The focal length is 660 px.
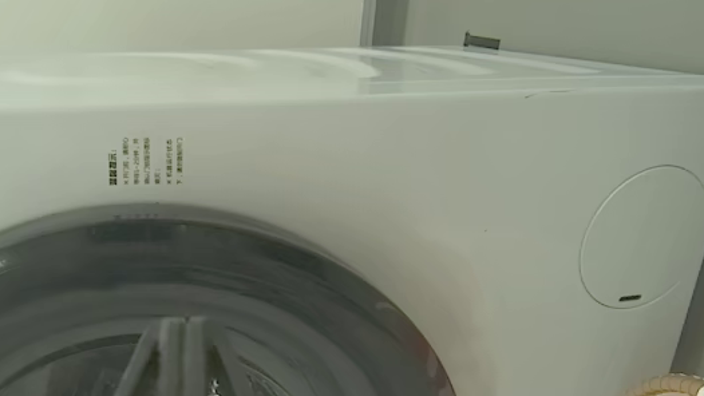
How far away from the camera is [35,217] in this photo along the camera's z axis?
0.390 meters

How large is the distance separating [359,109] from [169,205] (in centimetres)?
13.6

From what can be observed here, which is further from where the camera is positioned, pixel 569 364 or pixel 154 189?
pixel 569 364

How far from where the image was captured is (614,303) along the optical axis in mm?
551

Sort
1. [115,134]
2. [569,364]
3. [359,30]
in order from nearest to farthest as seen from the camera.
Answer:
[115,134]
[569,364]
[359,30]

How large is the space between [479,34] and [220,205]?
640mm

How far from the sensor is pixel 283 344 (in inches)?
18.18

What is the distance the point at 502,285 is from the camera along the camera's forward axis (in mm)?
513

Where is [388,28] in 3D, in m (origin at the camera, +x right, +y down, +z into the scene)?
(0.052, -0.275, 1.192)

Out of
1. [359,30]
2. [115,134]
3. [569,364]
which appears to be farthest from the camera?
[359,30]

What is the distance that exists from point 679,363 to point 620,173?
0.218 meters

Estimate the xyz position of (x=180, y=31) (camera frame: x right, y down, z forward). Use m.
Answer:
(-0.275, -0.265, 1.073)

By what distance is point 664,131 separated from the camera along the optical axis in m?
0.524

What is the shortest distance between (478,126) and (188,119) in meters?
0.193

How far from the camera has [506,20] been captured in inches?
35.89

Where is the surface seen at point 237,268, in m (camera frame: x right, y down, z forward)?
(-0.073, 0.044, 0.420)

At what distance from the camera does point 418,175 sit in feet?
1.540

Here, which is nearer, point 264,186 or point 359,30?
point 264,186

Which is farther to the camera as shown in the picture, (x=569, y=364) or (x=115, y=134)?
(x=569, y=364)

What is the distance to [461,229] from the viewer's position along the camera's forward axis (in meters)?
0.491

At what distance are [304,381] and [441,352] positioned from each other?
0.108 meters

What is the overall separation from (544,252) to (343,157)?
174mm

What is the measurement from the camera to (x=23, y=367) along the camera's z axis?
406 millimetres
